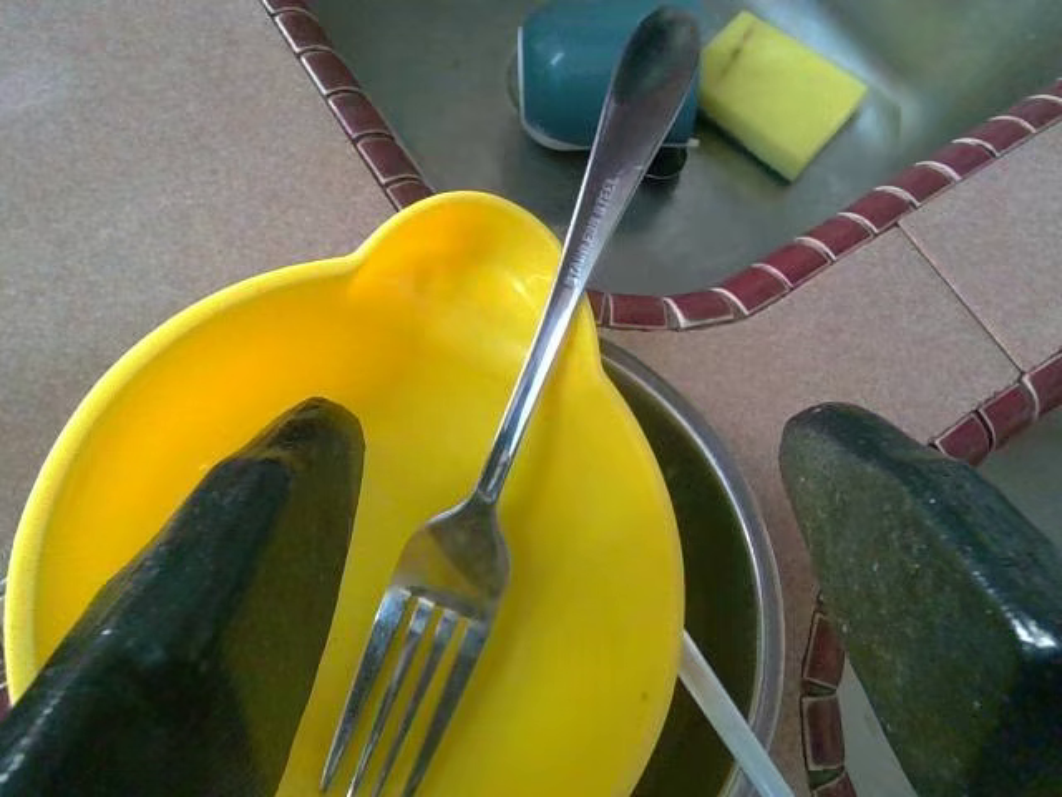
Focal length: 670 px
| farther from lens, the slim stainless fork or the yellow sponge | The yellow sponge |
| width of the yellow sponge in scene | 10cm |
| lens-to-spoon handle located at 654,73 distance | 15cm |
